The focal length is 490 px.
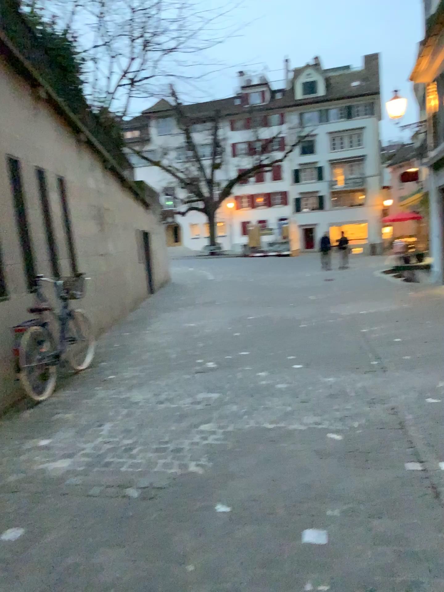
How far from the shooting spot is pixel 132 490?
2805mm

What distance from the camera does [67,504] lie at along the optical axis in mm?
2666

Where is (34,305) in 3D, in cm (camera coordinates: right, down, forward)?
(-183, 15, 482)

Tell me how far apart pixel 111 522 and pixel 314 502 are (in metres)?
1.06

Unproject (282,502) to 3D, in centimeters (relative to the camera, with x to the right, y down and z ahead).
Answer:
(33, 113, 262)

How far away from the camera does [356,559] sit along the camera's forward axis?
2145 millimetres

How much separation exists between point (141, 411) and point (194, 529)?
179 centimetres

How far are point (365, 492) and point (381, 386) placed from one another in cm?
199

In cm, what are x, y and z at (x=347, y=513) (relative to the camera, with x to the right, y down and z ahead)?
(64, 114, 250)

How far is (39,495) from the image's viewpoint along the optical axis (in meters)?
2.77

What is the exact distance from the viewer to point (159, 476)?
2.97m

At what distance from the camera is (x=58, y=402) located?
14.6 ft

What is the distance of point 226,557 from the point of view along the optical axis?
2.18 metres

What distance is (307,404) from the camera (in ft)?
13.6

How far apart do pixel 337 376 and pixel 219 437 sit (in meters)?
1.78

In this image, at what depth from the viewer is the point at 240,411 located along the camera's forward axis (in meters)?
4.03
